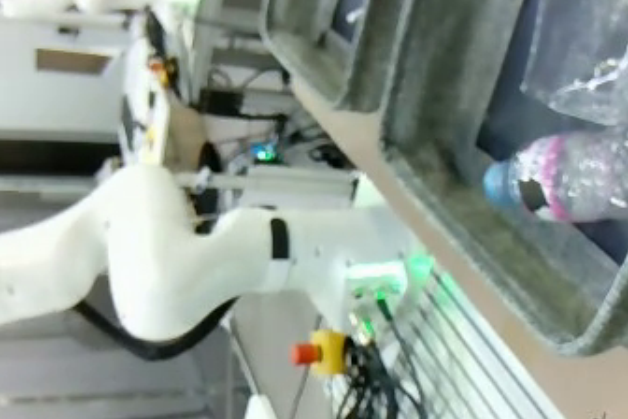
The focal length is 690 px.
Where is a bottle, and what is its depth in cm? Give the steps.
Position in the image: (578, 174)
Edge pixels: (578, 131), (584, 221)
Size in pixels = √((584 − 578)² + (221 − 131)²) = 90 px
Physical size ≈ 5.5 cm
Depth = focal length × physical size ÷ size in pixels = 690 × 5.5 ÷ 90 = 42.2 cm
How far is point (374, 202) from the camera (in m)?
1.001
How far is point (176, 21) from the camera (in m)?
2.161
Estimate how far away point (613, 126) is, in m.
0.386
